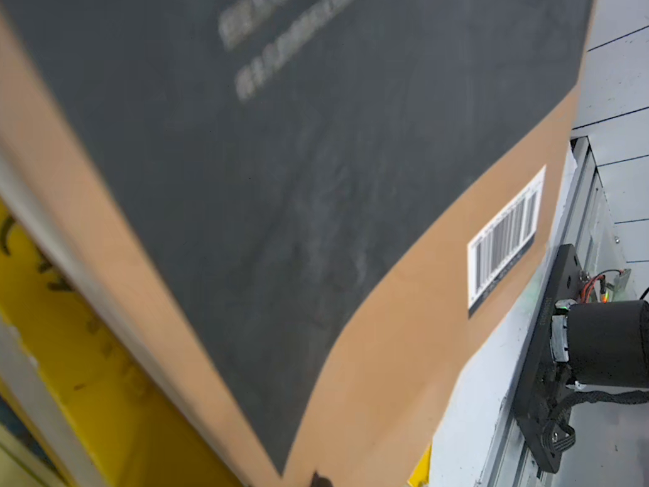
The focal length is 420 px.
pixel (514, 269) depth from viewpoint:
6.5 inches
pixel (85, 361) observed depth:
2.8 inches
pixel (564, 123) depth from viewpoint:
6.1 inches
